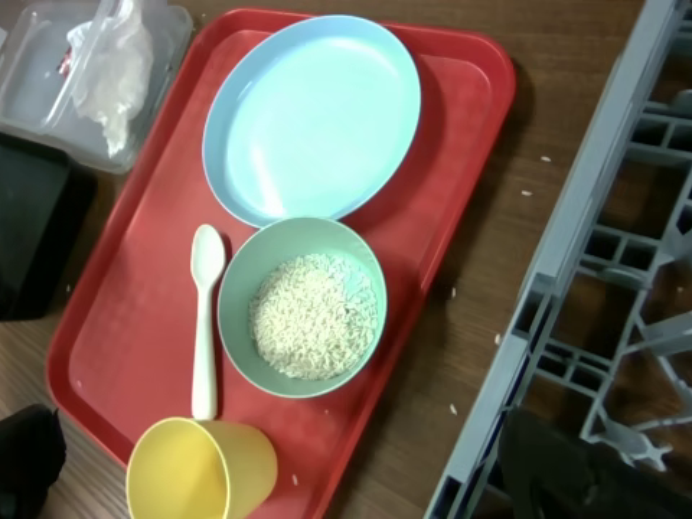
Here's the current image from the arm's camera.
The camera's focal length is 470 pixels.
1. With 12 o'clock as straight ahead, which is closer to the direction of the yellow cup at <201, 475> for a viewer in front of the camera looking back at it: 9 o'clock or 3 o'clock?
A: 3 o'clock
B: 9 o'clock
A
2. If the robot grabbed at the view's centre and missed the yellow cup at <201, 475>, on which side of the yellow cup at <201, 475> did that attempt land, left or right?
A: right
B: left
A
